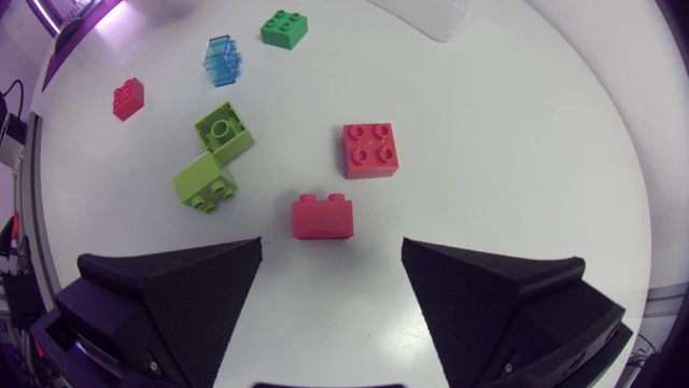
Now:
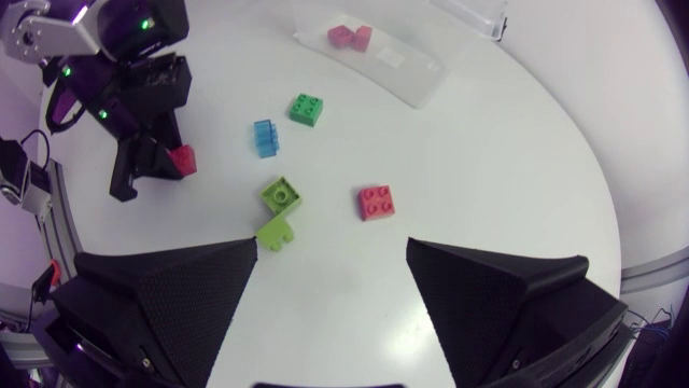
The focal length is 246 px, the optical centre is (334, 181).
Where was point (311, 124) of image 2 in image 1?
[289, 46]
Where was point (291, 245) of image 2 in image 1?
[233, 205]
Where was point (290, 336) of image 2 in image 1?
hidden
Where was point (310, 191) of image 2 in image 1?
[272, 129]
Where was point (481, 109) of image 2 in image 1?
[520, 59]
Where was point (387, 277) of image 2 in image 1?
[377, 274]
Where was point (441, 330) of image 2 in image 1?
on the gripper
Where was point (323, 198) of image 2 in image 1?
[288, 140]
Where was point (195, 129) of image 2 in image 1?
[155, 63]
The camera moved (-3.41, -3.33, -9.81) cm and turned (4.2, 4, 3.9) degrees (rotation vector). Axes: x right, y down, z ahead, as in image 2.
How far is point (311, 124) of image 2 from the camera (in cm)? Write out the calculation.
Match in image 1: (289, 46)
Lens distortion: too large to triangulate
Depth by eye: about 29.5 cm
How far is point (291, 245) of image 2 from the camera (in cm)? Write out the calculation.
Match in image 1: (233, 205)
Lens distortion: too large to triangulate
Depth by eye: about 24.9 cm
